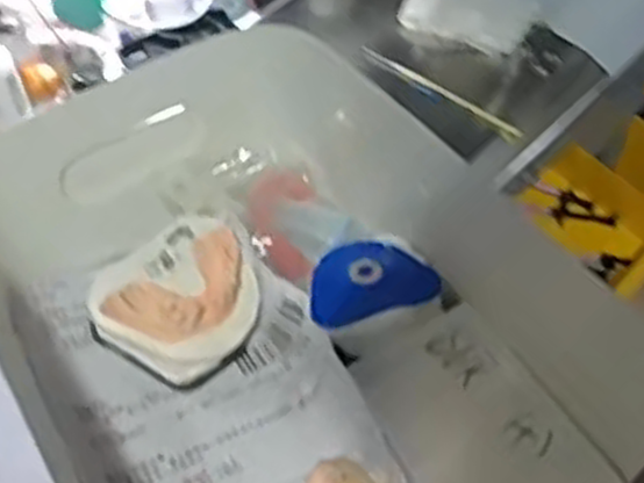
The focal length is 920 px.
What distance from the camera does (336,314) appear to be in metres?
0.440

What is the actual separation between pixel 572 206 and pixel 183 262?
639 millimetres

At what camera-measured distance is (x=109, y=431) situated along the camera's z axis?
437 mm

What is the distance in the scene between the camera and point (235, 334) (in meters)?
0.453

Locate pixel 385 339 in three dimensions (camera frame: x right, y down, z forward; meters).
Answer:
(0.030, 0.046, 0.431)

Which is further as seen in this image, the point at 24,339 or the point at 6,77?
the point at 6,77

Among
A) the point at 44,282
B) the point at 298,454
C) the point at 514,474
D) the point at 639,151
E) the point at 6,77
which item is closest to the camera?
the point at 514,474

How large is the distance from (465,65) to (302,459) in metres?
0.552

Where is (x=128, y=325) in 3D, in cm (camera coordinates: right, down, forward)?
(-8.9, 3.9, 43.2)

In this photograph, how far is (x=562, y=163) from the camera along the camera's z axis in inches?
39.06

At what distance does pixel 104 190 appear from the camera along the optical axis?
484mm

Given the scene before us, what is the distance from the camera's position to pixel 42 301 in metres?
0.481

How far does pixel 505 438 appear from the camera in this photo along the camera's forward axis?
0.384m

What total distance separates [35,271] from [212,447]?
13.4 centimetres

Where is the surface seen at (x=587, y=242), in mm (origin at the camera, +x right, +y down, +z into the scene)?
(292, 1, 1002)

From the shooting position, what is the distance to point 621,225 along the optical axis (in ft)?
3.236

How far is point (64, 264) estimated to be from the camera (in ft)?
1.607

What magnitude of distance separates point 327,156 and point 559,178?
564 millimetres

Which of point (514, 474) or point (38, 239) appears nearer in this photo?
point (514, 474)

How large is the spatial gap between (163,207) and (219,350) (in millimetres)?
95

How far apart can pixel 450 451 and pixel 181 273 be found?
159 mm

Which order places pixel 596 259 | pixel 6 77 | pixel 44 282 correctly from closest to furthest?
pixel 44 282, pixel 6 77, pixel 596 259

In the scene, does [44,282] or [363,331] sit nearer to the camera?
[363,331]
